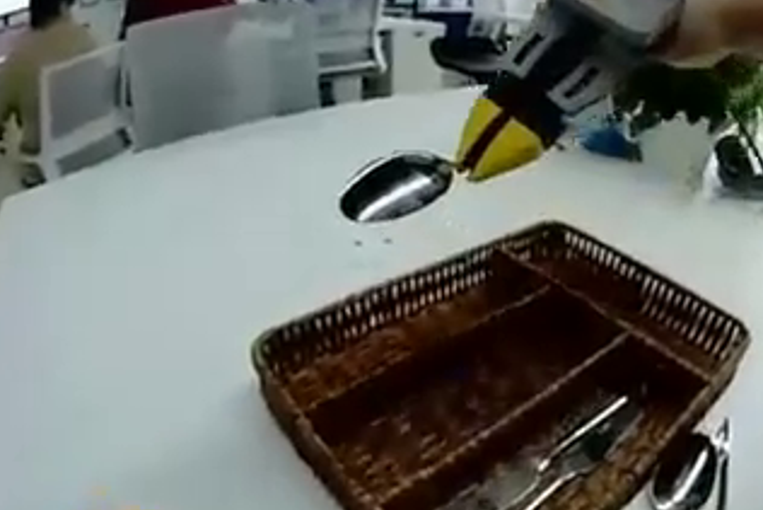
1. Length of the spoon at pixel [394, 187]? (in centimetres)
around 7 centimetres
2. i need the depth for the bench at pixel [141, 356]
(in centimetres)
39 centimetres.
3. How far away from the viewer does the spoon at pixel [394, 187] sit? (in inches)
11 inches, roughly.
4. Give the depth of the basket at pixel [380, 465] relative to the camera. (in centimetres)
I'd say 33 centimetres.
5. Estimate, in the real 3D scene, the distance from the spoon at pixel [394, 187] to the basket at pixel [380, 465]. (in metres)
Roughly 0.18 metres.
